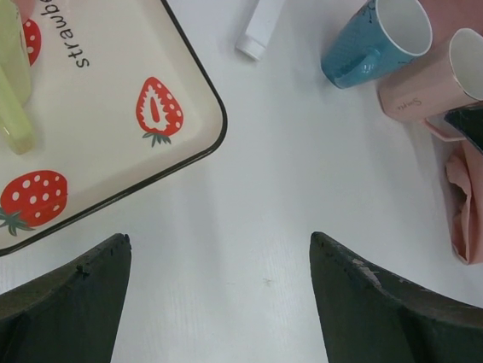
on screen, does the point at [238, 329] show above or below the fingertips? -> Below.
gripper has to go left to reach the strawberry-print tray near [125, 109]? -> Yes.
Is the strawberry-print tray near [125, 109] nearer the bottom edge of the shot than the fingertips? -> No.
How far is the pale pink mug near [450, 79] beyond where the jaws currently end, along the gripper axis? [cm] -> Roughly 26.8 cm.
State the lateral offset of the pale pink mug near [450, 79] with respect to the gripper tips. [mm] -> Right by 251 mm.
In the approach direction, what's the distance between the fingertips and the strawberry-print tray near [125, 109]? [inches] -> Roughly 7.7 in.
